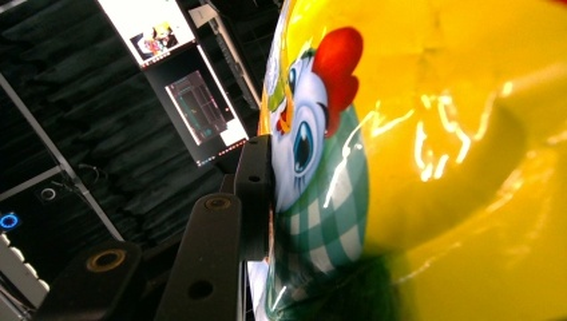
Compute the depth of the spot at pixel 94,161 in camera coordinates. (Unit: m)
~2.341 m

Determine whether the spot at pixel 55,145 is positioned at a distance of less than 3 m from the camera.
Yes

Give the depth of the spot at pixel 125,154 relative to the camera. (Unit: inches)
~93.4 in

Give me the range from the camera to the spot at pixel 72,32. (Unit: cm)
~221.8 cm

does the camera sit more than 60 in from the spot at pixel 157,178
Yes

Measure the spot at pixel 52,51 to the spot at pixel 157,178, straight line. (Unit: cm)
~124.1 cm

